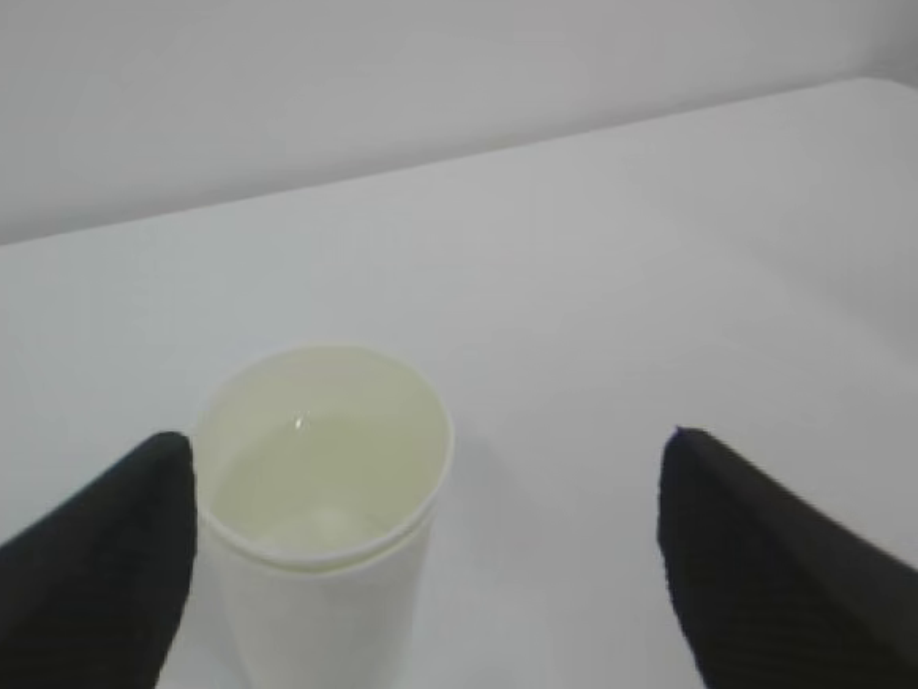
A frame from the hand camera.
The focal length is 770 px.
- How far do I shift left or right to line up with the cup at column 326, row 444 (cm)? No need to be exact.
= 3 left
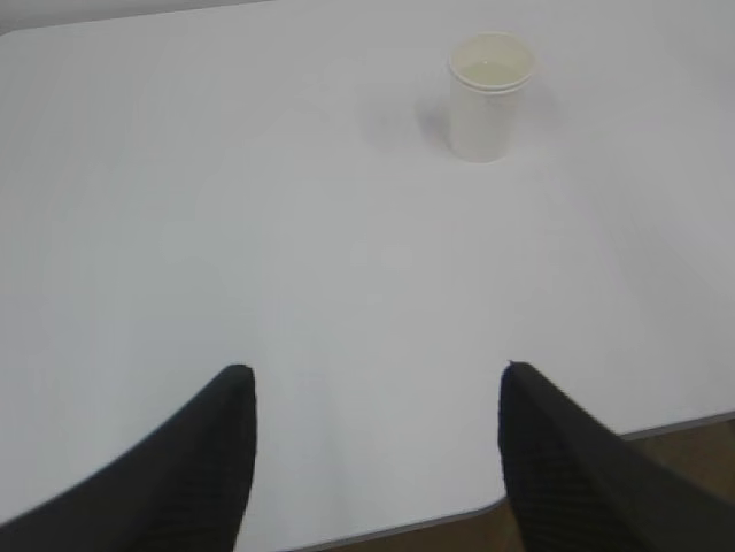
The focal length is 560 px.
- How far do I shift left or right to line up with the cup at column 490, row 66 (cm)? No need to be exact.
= 10 right
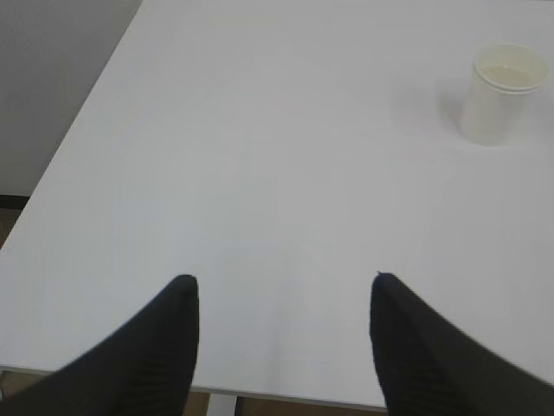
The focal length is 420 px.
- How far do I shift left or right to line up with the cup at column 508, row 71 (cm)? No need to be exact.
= 24 right
